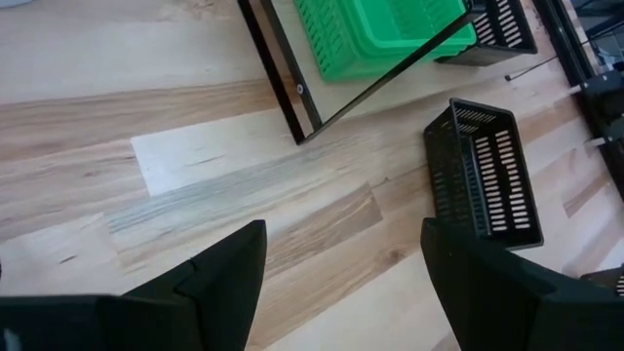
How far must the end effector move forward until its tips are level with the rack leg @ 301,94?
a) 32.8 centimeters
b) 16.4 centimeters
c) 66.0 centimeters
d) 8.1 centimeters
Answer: b) 16.4 centimeters
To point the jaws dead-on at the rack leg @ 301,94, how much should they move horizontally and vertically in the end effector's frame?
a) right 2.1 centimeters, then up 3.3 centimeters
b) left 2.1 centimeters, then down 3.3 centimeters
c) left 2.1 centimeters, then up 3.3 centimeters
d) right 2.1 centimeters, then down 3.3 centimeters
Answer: c) left 2.1 centimeters, then up 3.3 centimeters
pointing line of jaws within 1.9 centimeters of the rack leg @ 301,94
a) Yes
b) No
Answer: b) No
